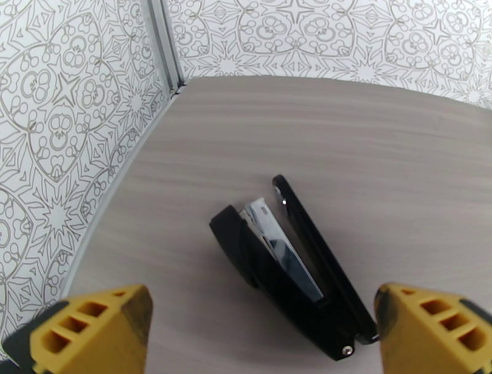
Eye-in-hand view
Input: How far would the fingers have to move in a straight line to touch the black stapler located at 288,271?
Output: 3.1 inches
